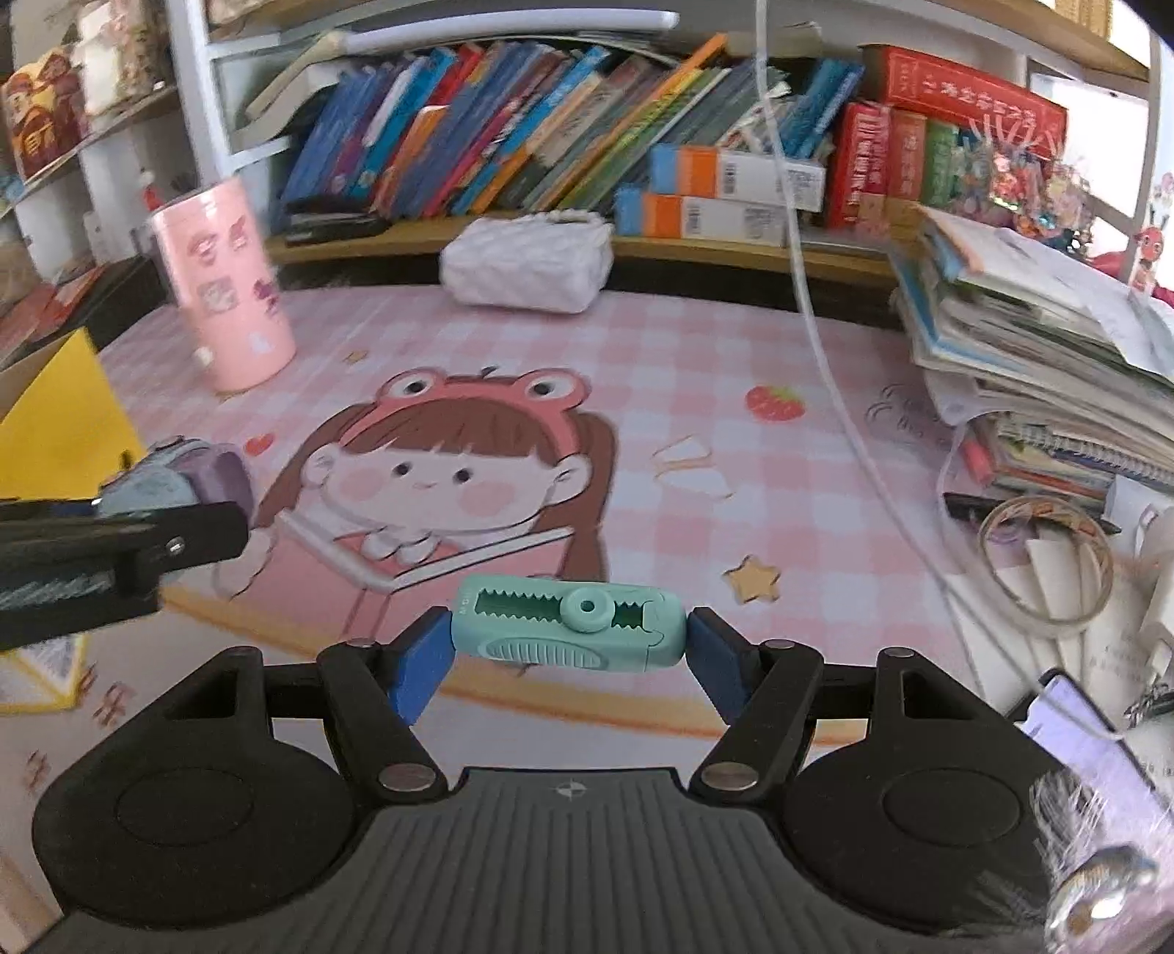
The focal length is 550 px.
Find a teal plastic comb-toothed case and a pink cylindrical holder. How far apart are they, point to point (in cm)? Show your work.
Teal plastic comb-toothed case: pixel (613, 627), depth ≈ 13.6 cm
Pink cylindrical holder: pixel (210, 240), depth ≈ 29.5 cm
Gap across the image ≈ 33.6 cm
Depth gap = 29.5 - 13.6 = 15.9 cm
Total distance = √(gap across the image² + depth gap²) = √(33.6² + 15.9²) = 37.2 cm
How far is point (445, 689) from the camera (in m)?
0.200
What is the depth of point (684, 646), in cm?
13.4
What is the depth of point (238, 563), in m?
0.250
